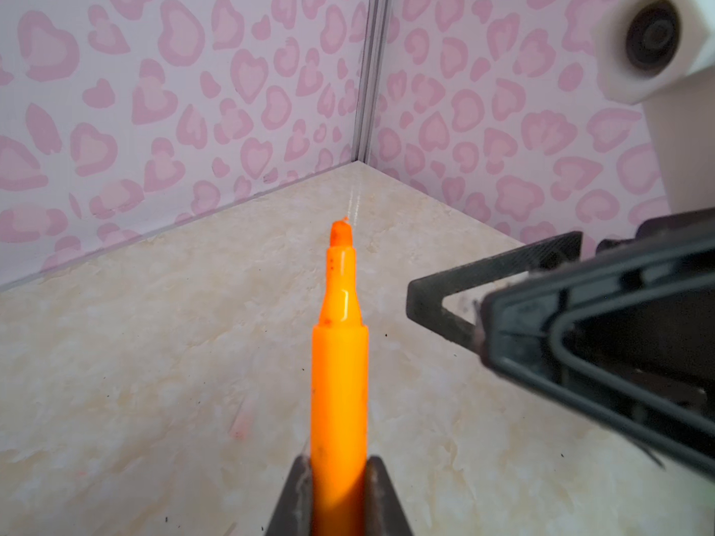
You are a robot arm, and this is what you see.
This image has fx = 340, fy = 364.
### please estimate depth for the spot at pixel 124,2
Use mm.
414 mm

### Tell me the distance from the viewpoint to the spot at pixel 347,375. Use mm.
85 mm

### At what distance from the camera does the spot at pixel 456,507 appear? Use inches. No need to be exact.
12 in

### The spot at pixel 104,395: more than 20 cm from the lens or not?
yes

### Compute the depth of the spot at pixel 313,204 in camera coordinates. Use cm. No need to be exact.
66 cm

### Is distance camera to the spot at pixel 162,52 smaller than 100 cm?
yes

